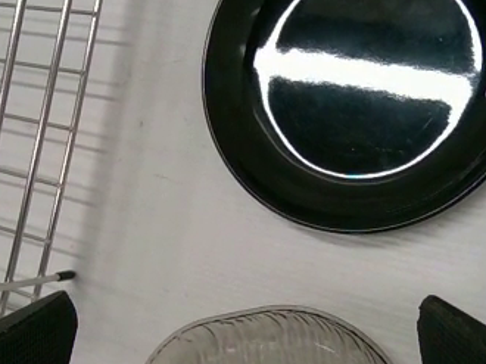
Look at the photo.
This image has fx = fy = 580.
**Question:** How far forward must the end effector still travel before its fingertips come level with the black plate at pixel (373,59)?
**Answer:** about 0.145 m

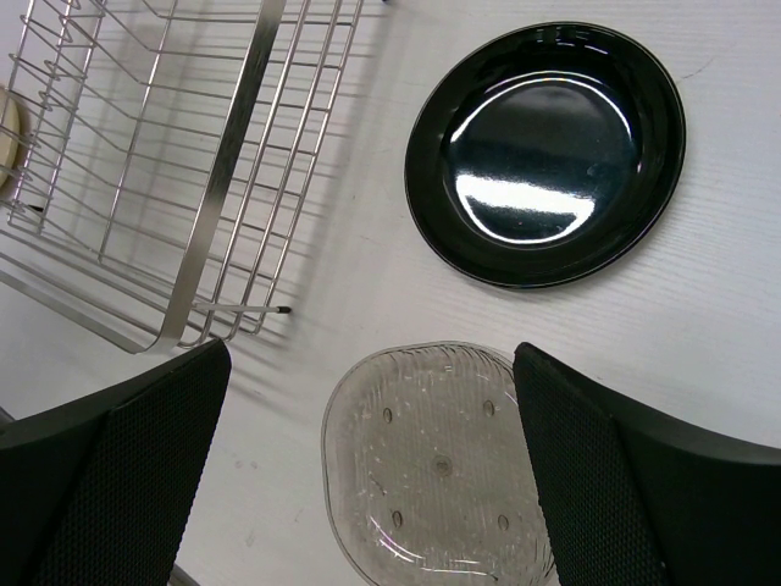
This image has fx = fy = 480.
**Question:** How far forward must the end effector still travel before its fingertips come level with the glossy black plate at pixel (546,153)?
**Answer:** about 0.152 m

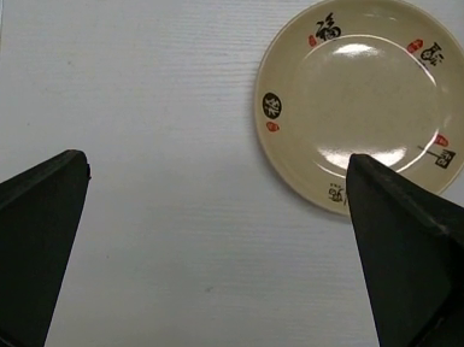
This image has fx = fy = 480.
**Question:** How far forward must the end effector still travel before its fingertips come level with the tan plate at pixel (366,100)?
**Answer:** about 0.134 m

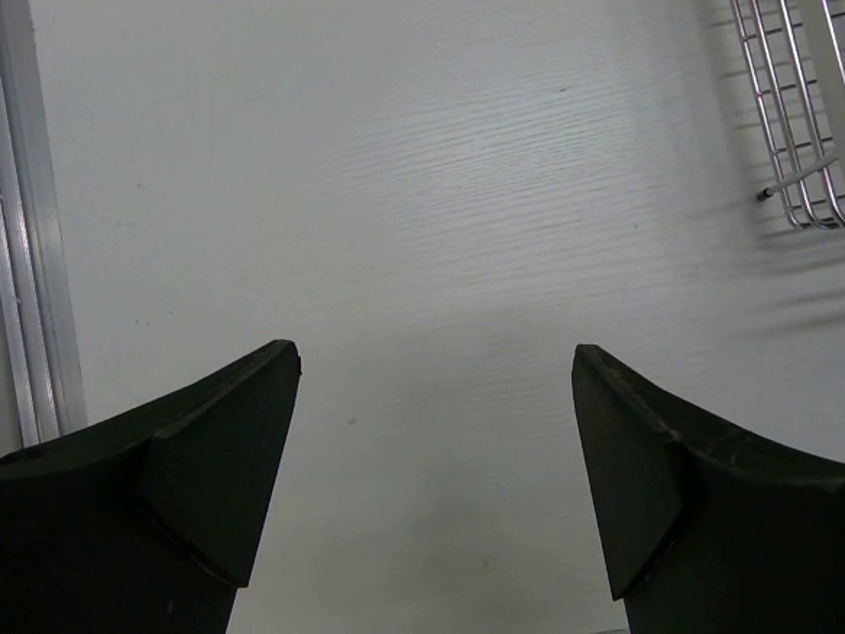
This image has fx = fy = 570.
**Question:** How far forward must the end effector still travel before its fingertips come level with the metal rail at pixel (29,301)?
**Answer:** about 0.133 m

